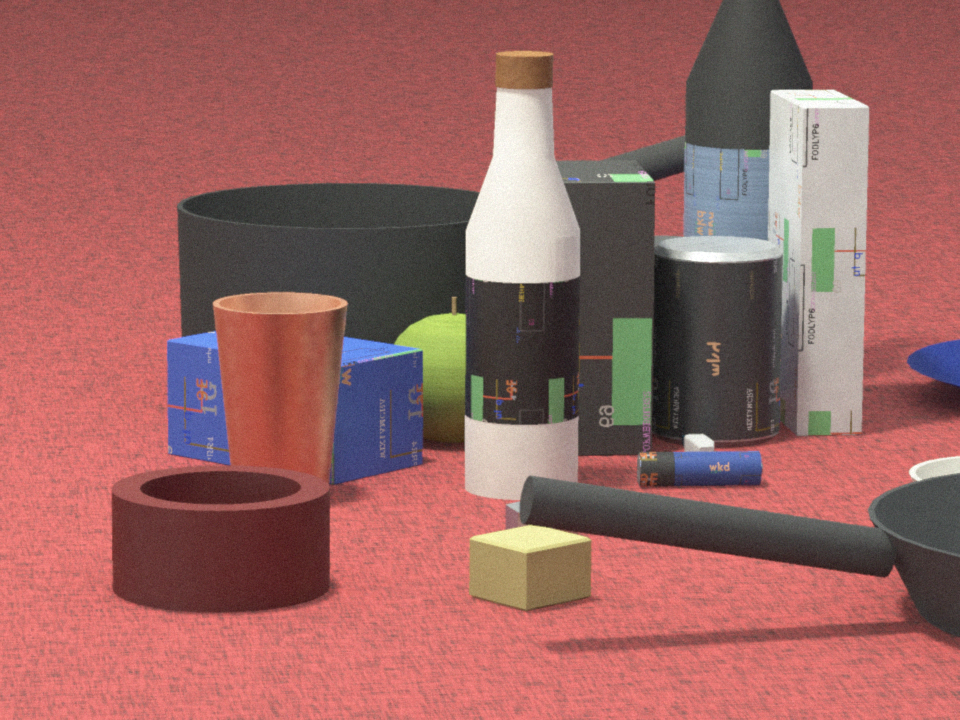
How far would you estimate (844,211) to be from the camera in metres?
2.181

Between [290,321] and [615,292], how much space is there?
0.750 feet

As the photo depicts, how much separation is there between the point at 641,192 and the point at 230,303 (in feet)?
0.806

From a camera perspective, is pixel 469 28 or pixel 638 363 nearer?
pixel 638 363

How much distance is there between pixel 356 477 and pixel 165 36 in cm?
253.9

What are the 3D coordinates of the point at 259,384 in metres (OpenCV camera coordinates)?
(-0.113, 0.013, 1.987)

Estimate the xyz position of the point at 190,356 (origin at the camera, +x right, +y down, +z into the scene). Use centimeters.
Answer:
(-15.8, -0.2, 211.9)

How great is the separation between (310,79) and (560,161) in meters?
1.912

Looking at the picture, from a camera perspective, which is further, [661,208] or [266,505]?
[661,208]

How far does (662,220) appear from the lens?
10.043ft

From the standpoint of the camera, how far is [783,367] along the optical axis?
2.232 m

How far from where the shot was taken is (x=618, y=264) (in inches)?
83.67

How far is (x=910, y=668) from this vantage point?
1.691 meters

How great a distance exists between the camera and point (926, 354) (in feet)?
7.721

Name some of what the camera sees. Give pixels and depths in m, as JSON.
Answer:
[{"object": "bottle", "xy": [522, 297], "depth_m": 2.010}, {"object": "battery", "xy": [699, 468], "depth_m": 2.057}]

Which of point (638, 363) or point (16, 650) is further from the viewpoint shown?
point (638, 363)

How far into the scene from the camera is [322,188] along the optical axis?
2.391 m

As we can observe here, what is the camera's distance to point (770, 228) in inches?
88.99
